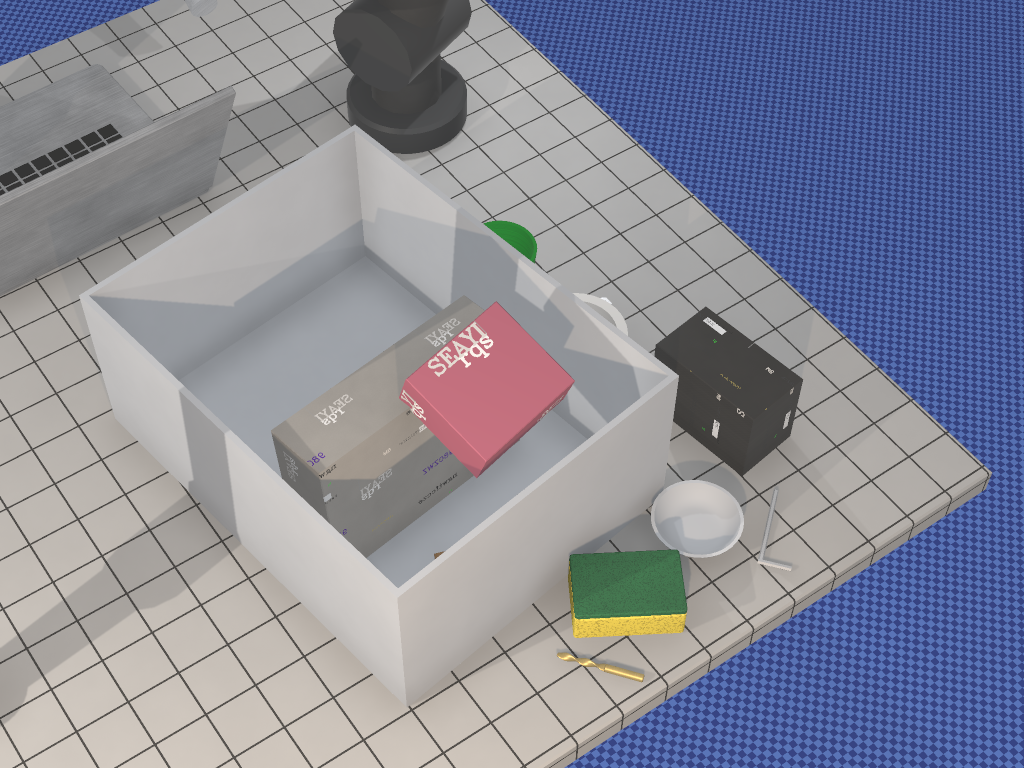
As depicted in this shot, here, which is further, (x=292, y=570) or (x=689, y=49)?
(x=689, y=49)

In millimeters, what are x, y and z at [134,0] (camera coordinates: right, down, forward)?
(-669, -679, 2989)

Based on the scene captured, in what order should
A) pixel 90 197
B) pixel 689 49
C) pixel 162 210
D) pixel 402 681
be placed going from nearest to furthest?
1. pixel 402 681
2. pixel 90 197
3. pixel 162 210
4. pixel 689 49

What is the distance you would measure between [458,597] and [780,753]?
0.933 meters

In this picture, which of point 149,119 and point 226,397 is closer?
point 226,397

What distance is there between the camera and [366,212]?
160.0cm

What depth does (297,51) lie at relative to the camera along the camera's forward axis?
184.7 cm

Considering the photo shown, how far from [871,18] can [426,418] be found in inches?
74.66

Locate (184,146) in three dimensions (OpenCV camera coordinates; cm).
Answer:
(-30.3, -21.9, 156.0)

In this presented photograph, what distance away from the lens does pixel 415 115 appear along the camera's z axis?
68.28 inches

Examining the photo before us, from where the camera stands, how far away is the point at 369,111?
5.700 feet

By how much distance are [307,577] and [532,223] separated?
492 millimetres

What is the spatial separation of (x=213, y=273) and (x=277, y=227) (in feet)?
0.242

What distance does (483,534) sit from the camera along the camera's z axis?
4.149 ft

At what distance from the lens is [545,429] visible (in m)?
1.527

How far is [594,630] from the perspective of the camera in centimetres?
138.7

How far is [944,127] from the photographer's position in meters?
2.803

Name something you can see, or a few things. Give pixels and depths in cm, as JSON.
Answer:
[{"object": "sponge", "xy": [627, 593], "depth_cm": 138.1}]
